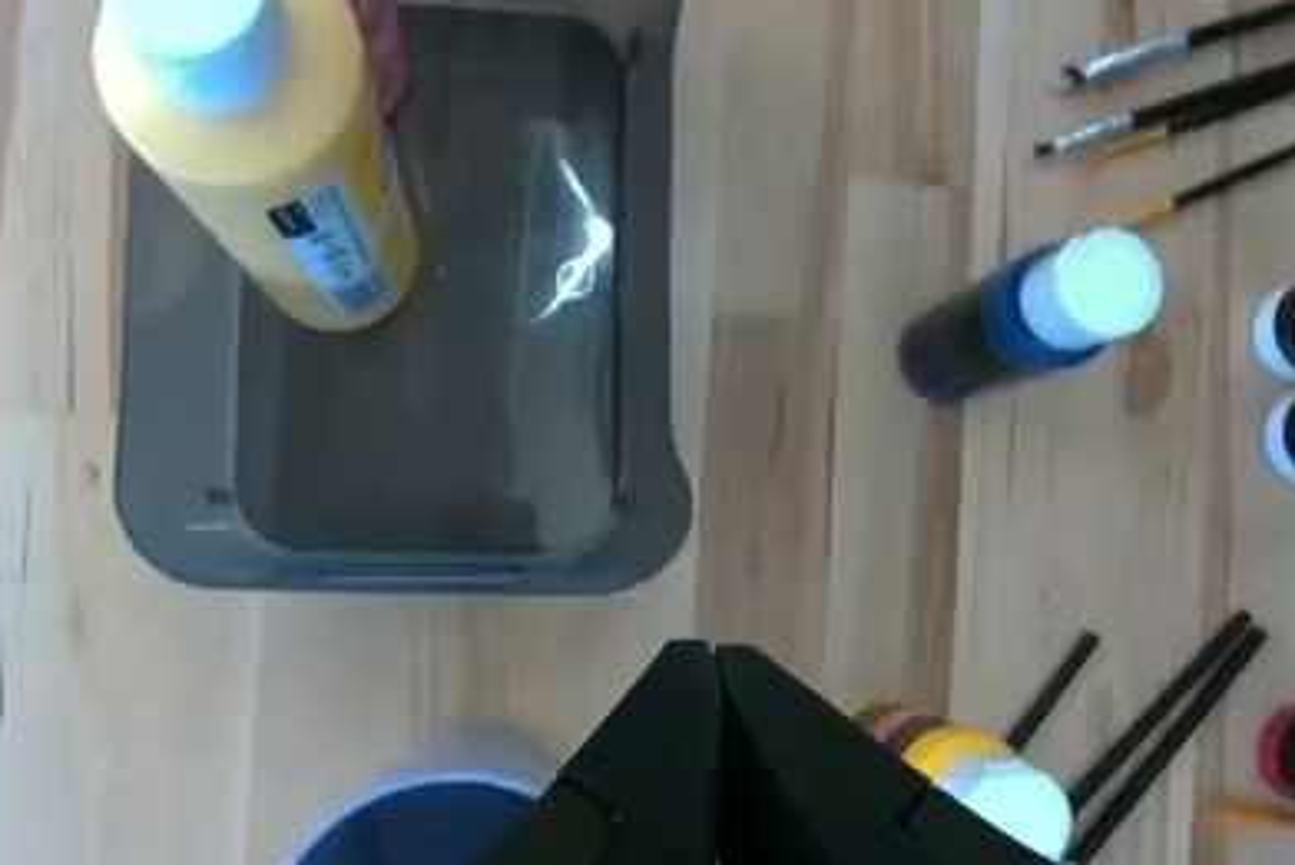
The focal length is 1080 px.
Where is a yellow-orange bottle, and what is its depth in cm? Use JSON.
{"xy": [230, 54], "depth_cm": 18.1}
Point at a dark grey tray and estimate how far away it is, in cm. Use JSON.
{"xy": [428, 452], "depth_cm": 34.0}
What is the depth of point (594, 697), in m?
0.342
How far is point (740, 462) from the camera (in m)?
0.352
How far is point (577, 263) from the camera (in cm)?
34.8
